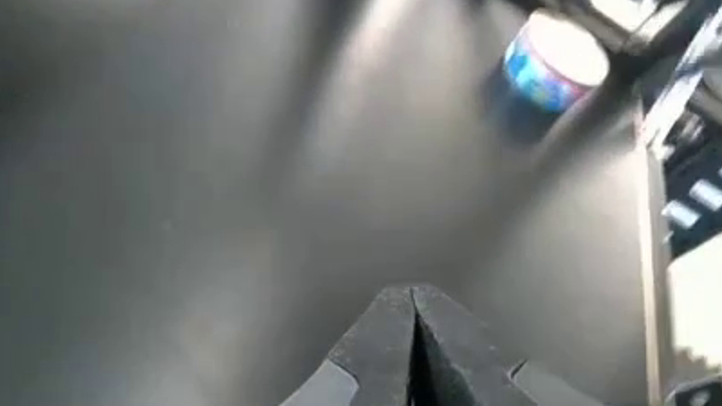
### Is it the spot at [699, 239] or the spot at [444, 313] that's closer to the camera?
spot at [444, 313]

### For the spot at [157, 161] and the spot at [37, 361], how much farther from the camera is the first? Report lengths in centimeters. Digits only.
8.0

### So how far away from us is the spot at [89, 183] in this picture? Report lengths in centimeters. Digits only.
29.6

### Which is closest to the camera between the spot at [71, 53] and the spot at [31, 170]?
spot at [31, 170]

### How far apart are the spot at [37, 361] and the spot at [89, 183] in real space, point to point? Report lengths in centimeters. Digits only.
9.4

